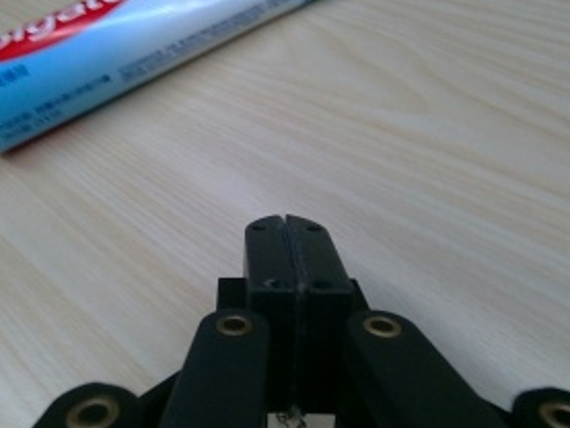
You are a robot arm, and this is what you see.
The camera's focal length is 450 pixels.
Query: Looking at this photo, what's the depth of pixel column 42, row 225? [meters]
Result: From the viewpoint of this photo, pixel column 42, row 225 is 0.153 meters away.
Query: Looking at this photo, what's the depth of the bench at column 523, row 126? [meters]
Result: From the viewpoint of this photo, the bench at column 523, row 126 is 0.164 meters away.
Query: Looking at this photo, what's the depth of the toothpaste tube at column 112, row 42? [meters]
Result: From the viewpoint of this photo, the toothpaste tube at column 112, row 42 is 0.165 meters away.
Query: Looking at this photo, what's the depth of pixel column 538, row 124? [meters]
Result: From the viewpoint of this photo, pixel column 538, row 124 is 0.164 meters away.
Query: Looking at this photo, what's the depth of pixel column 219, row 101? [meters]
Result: From the viewpoint of this photo, pixel column 219, row 101 is 0.180 meters away.
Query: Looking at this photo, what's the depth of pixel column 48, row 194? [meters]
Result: From the viewpoint of this photo, pixel column 48, row 194 is 0.160 meters away.
